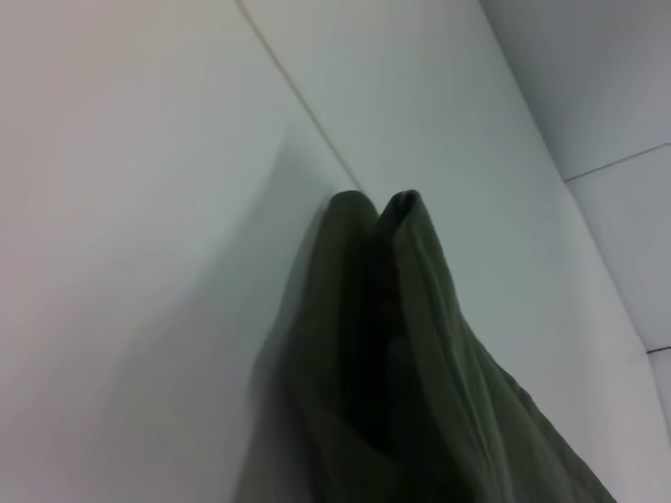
Depth to the spot at pixel <29, 200>, please. No need to be exact. Answer: 15 cm
distance from camera to the spot at pixel <161, 373>? No need to be exact. Answer: 17 cm
What is the Euclidean distance between the spot at pixel <284, 145> and the spot at pixel <94, 397>? No need to be exact. Answer: 14 cm
What is the distance between the camera and the spot at pixel <235, 55>? No need to be exact. Answer: 26 cm
How far away does the spot at pixel <106, 228> sit from the point where this was shot? No need to be exact. Answer: 17 cm
